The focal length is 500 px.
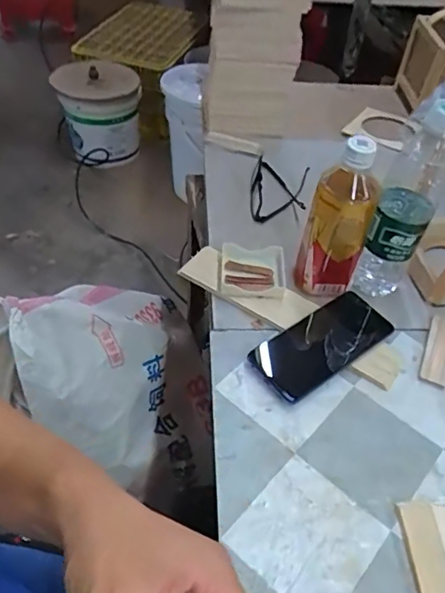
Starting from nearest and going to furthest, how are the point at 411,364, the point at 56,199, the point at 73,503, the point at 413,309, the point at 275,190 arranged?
the point at 73,503 → the point at 411,364 → the point at 413,309 → the point at 275,190 → the point at 56,199

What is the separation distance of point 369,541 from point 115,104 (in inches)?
68.78

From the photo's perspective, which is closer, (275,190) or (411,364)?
(411,364)

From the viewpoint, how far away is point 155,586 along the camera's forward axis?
0.804ft

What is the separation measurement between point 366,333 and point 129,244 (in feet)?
3.743

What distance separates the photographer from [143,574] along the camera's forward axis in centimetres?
24.9

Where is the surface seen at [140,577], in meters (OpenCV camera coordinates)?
(-0.041, 0.142, 0.248)

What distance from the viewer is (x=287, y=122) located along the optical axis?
796 mm

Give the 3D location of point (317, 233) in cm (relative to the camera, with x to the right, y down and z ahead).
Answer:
(10.4, -6.8, 55.4)

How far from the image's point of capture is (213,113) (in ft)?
2.779

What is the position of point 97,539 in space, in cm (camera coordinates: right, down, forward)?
(-6.7, 13.0, 26.5)

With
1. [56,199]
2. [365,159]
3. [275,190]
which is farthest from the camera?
[56,199]

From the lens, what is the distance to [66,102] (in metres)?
1.833

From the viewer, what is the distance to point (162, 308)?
1019 millimetres

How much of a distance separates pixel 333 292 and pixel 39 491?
40.8 cm

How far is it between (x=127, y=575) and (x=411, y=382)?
385 mm

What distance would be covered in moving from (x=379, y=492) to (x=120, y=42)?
2.110 metres

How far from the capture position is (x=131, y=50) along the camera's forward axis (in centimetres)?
204.6

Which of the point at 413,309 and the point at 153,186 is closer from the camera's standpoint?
the point at 413,309

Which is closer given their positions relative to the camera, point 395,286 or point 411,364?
point 411,364

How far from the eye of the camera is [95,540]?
0.868ft

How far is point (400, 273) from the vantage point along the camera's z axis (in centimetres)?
63.7

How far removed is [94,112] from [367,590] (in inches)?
70.49
